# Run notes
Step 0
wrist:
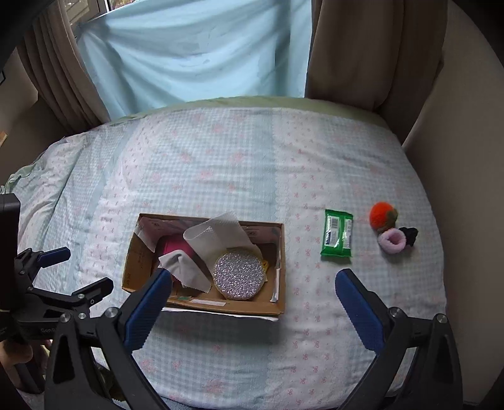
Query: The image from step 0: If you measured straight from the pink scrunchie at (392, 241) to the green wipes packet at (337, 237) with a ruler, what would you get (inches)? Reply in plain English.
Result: Straight-line distance, the pink scrunchie at (392, 241) to the green wipes packet at (337, 237): 5.9 inches.
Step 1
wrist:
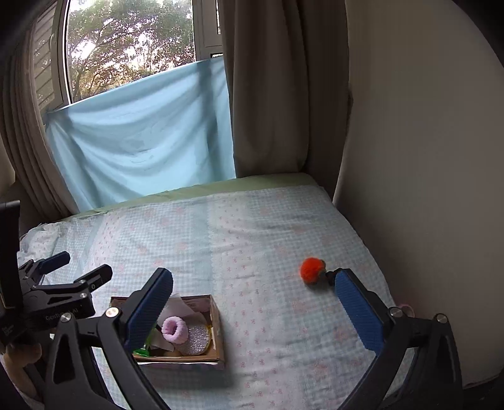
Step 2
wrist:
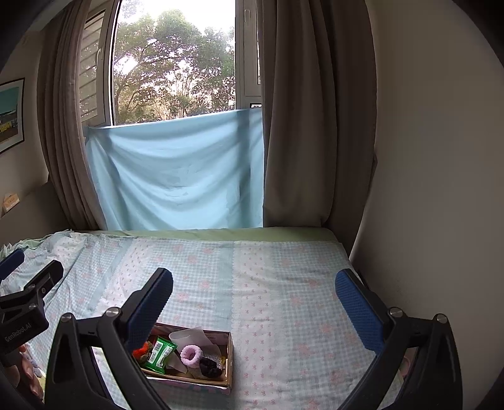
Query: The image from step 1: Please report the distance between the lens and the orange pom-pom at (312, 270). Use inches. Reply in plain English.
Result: From where the picture was taken, the orange pom-pom at (312, 270) is about 19.6 inches away.
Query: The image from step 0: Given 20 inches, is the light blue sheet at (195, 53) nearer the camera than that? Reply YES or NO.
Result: NO
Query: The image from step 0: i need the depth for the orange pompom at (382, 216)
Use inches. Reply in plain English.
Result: The orange pompom at (382, 216) has a depth from the camera of 15.2 inches.
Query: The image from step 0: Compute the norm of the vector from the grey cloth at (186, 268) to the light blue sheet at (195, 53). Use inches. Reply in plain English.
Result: A string stretched from the grey cloth at (186, 268) to the light blue sheet at (195, 53) would measure 36.6 inches.
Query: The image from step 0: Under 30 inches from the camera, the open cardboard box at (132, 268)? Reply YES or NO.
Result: YES
